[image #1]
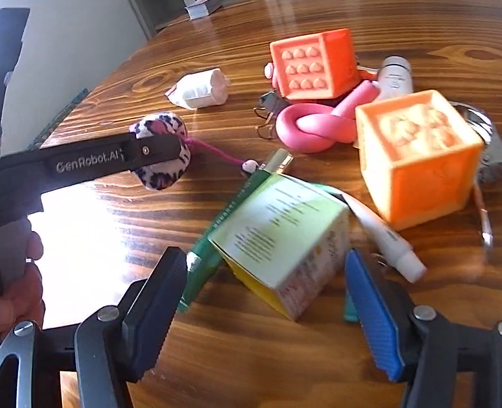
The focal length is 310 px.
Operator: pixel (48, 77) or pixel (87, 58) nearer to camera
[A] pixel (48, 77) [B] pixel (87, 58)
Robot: [A] pixel (48, 77)
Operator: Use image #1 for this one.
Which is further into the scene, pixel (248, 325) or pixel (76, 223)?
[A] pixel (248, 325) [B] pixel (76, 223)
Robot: [B] pixel (76, 223)
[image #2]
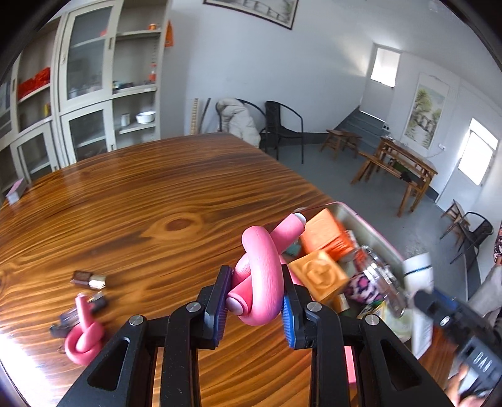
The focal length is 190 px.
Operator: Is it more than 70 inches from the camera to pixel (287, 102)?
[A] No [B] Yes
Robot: [B] Yes
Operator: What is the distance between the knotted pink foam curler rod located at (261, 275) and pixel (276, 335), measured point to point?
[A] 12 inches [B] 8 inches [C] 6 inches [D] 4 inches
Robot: [C] 6 inches
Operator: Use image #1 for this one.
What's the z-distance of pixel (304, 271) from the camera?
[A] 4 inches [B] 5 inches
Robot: [B] 5 inches
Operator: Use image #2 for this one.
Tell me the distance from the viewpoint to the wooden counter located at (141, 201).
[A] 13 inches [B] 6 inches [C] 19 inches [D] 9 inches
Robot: [A] 13 inches
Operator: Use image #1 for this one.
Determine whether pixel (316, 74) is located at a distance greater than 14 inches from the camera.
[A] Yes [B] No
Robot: [B] No
